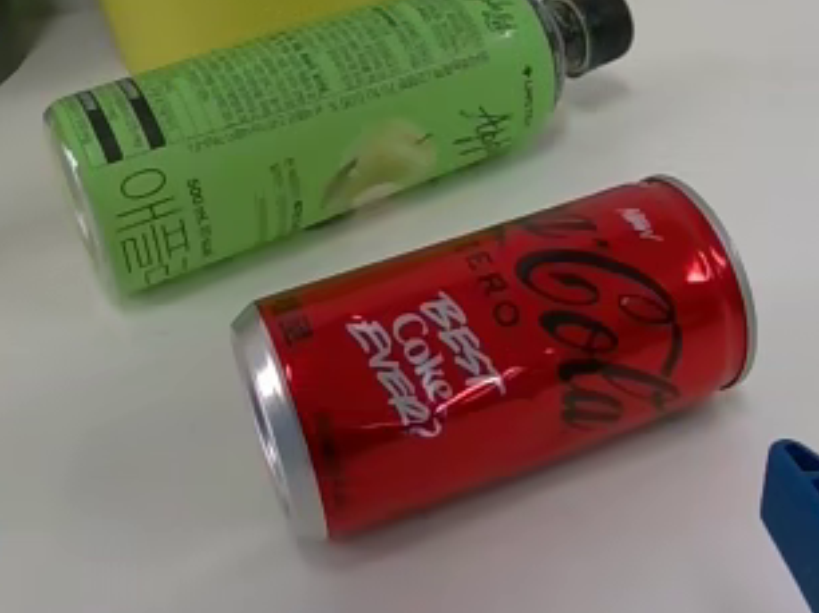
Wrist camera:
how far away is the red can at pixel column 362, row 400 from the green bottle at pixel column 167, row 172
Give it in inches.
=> Roughly 4.9 in
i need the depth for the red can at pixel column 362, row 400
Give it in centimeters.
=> Roughly 20.4 cm
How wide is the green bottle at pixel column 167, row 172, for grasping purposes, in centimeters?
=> Roughly 5.8 cm
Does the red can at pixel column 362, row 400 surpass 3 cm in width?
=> Yes
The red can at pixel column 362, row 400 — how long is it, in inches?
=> Roughly 4.2 in
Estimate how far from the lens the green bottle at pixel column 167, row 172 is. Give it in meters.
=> Roughly 0.303 m
